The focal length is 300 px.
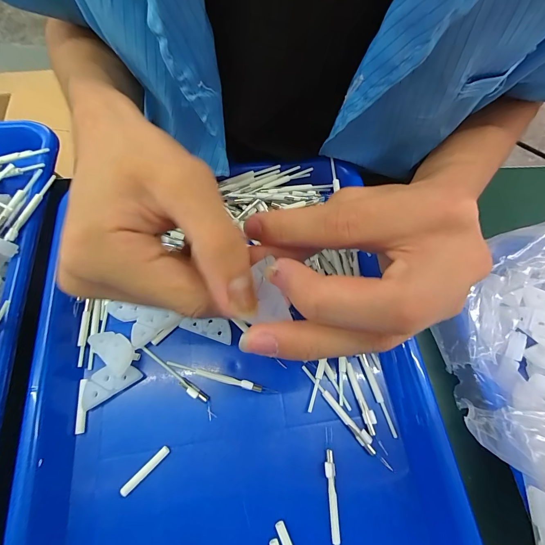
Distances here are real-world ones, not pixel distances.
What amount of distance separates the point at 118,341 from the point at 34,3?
24.8 centimetres

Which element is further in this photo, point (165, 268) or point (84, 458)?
point (84, 458)

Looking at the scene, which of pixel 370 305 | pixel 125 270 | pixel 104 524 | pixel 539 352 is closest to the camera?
pixel 370 305

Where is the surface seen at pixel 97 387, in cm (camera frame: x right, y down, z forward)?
(-11.8, 7.8, 20.4)

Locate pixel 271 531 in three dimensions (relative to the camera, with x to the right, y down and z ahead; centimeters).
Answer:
(-0.1, 15.4, 17.9)

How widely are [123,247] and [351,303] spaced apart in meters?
0.088

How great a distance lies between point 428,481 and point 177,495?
0.154m

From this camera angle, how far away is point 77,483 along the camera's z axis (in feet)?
0.614

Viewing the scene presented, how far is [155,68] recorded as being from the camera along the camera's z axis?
0.606 ft

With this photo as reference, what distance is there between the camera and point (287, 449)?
20.0 cm

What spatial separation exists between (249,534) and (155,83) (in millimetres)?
281

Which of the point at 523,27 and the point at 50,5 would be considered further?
the point at 50,5

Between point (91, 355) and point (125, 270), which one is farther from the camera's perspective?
point (91, 355)

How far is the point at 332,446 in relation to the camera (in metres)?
0.198

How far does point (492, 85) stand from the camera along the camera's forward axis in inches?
7.37

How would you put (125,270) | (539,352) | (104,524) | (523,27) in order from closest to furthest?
(125,270) → (523,27) → (104,524) → (539,352)

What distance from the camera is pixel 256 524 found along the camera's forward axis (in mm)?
181

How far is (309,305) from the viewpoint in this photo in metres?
0.104

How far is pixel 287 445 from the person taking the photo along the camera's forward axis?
20.1cm

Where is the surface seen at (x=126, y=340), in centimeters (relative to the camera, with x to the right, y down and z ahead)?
(-10.3, 4.8, 21.3)

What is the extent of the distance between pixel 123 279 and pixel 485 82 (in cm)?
23.1

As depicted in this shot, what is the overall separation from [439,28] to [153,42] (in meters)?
0.153

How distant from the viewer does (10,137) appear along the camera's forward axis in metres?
0.261
